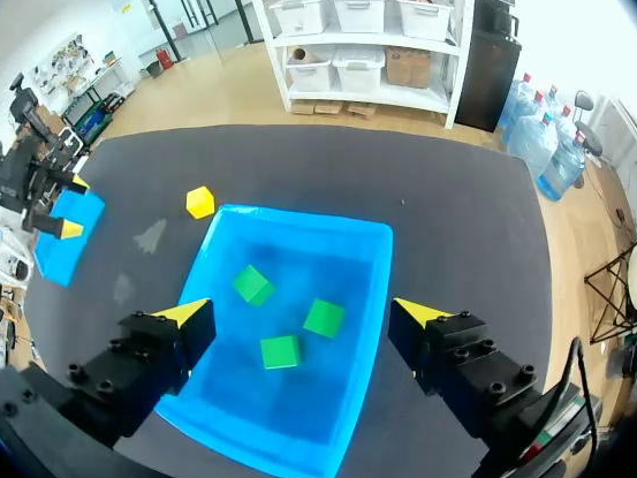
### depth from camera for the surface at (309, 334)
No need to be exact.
24 centimeters

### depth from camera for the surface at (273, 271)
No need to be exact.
27 centimeters

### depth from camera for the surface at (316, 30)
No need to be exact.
96 centimeters

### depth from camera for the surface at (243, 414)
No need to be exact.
21 centimeters

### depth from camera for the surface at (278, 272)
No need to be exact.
27 centimeters

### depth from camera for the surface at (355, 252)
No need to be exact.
25 centimeters

